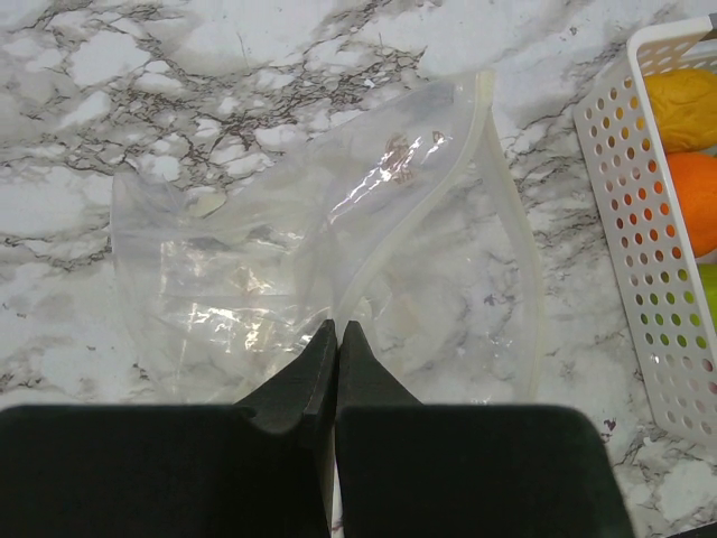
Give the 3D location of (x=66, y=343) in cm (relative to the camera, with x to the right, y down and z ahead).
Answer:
(-21.1, 4.9, 30.9)

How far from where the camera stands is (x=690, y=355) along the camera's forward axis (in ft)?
0.938

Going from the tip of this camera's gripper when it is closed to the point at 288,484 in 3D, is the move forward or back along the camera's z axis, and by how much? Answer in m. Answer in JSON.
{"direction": "back", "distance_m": 0.096}

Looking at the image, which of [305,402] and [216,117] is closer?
[305,402]

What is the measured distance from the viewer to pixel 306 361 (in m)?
0.104

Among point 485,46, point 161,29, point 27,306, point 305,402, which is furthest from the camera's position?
point 485,46

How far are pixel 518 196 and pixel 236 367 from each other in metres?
0.253

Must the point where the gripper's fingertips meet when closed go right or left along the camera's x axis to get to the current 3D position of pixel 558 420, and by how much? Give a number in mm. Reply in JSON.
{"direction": "right", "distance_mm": 21}

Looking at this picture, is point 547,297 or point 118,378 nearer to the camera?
point 118,378

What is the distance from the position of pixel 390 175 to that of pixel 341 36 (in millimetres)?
125

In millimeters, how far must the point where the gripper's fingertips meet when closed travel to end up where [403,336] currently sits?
190

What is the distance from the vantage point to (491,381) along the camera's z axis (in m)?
0.336

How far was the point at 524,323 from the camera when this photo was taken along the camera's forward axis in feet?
1.123

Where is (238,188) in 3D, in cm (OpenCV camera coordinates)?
(-9.4, -6.5, 33.2)

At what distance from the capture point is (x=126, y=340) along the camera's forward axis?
0.314m

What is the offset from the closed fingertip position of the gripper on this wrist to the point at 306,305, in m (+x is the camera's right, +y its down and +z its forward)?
(-0.034, 0.004, 0.175)

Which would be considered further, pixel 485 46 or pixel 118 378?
pixel 485 46

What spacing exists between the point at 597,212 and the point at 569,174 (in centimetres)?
3.9

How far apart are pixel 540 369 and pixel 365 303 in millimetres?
146

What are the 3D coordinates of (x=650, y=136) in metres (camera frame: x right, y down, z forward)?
(0.185, -0.089, 0.279)

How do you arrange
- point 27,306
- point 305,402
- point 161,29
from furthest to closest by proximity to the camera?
point 161,29, point 27,306, point 305,402

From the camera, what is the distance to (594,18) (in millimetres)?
376

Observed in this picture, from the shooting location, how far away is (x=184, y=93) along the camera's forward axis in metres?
0.336

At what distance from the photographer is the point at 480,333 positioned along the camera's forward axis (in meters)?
0.339

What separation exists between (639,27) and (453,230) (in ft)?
0.825

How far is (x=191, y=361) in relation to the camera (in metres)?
0.317

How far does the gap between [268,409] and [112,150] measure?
1.066 ft
